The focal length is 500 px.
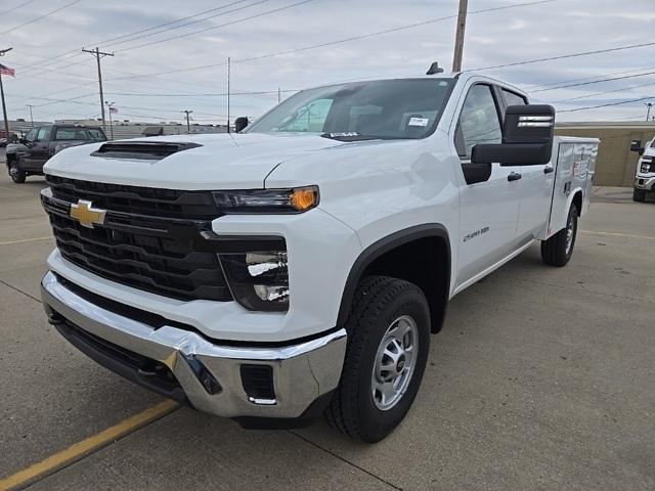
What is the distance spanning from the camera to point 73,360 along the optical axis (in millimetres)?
3369

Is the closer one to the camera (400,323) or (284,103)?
(400,323)

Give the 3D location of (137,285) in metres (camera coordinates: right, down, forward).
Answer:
(-0.83, 0.18, 2.18)

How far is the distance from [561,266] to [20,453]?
5629 mm

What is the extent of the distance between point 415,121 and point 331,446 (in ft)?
6.29

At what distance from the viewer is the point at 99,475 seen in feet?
7.41

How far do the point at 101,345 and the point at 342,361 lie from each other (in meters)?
1.15

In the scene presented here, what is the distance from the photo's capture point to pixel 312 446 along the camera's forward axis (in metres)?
2.49

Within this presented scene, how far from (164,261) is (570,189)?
16.1ft

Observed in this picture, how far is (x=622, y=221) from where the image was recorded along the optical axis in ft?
33.2

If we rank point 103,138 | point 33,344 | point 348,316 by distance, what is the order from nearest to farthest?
point 348,316 → point 33,344 → point 103,138

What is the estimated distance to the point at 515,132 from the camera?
267 centimetres

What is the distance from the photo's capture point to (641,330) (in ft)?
13.1

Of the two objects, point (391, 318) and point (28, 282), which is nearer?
point (391, 318)

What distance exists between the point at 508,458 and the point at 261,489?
1.17m

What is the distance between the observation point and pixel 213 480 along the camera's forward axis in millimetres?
2238

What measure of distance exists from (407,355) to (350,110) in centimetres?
172

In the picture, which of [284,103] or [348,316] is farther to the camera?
[284,103]

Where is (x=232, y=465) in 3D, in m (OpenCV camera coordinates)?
(-0.44, 1.03, 2.34)

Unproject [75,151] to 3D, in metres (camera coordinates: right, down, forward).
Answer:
(-1.29, -0.48, 2.56)

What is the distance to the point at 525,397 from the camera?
117 inches

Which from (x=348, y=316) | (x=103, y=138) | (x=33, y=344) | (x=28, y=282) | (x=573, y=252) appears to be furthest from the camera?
(x=103, y=138)

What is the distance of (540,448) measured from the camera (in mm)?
2473
